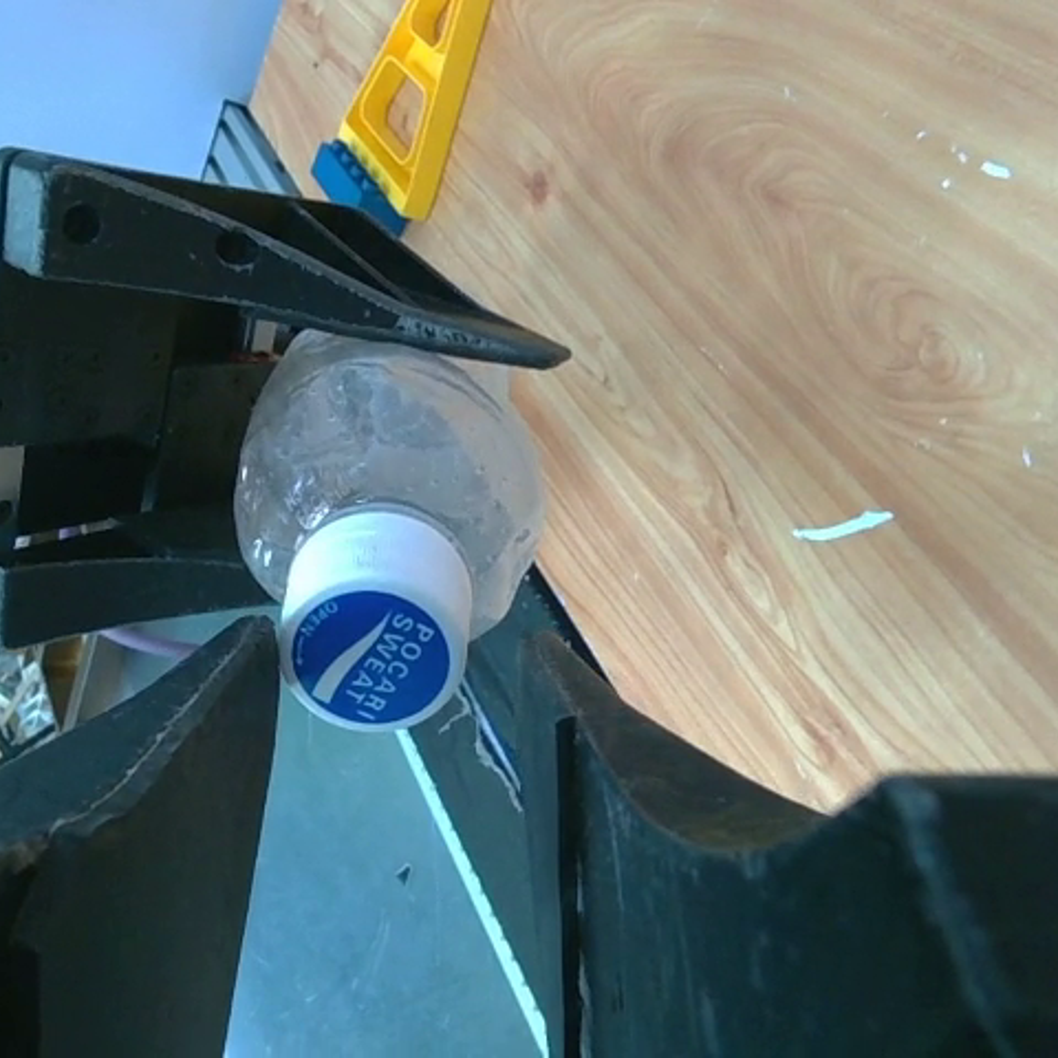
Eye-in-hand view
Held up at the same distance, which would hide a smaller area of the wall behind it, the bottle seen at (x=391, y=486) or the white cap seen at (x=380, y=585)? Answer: the white cap
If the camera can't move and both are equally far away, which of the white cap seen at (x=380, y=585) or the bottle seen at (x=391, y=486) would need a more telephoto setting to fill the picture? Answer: the white cap
